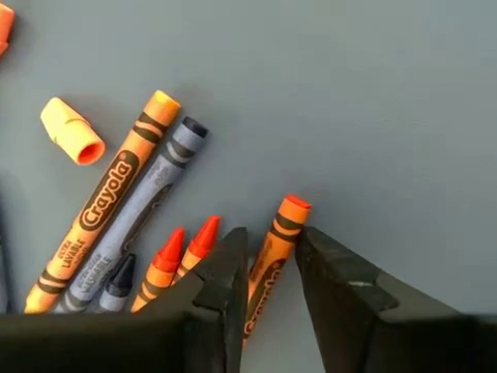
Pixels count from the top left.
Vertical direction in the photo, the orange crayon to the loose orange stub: up.
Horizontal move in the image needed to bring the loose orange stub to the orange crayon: right.
